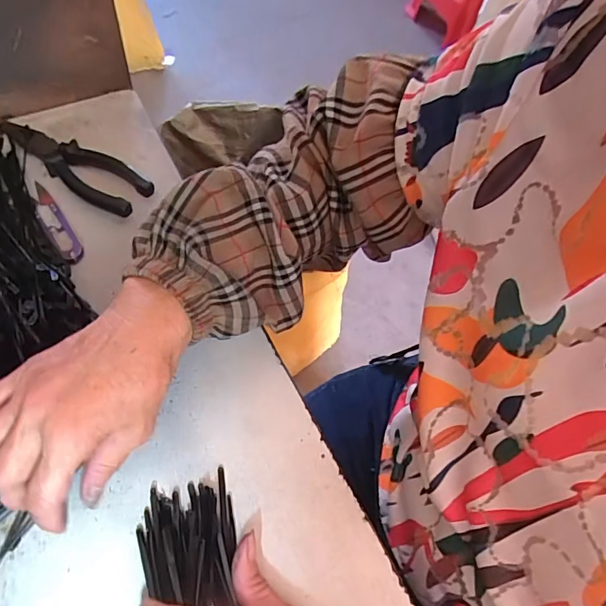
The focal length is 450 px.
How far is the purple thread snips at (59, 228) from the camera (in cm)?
38.7
